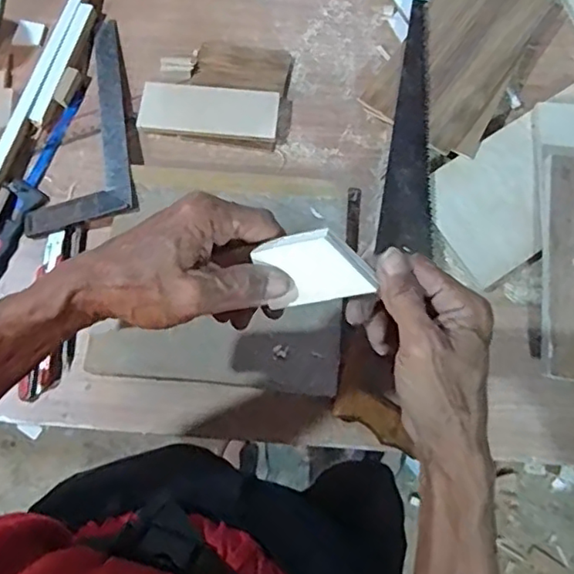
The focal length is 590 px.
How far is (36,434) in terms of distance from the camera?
4.269 feet

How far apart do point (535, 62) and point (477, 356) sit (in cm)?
44.7

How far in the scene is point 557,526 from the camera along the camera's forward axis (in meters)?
1.23

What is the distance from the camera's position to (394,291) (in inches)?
13.85

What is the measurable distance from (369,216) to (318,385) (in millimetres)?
176

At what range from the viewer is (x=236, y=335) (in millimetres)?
560

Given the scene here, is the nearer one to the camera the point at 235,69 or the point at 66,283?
the point at 66,283

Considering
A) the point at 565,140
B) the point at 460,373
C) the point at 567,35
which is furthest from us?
the point at 567,35

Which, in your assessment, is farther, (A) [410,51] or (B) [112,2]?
(B) [112,2]

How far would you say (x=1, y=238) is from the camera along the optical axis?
59.9 cm

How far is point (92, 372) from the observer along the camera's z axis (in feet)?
1.87

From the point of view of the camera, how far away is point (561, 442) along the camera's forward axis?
1.790ft

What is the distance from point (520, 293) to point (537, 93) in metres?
0.23

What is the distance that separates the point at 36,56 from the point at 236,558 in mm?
549

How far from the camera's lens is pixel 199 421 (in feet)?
1.87

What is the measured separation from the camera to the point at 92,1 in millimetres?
654

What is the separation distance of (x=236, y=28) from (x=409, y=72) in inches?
8.19

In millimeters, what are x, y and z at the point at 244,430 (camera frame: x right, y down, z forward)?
(-39, 129, 573)

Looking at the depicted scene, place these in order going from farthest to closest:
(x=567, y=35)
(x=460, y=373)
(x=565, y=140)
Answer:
(x=567, y=35), (x=565, y=140), (x=460, y=373)

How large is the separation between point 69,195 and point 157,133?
0.11m

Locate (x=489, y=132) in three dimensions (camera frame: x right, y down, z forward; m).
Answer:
(0.215, -0.165, 0.600)

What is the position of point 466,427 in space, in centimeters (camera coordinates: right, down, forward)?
(10.0, 7.6, 34.1)
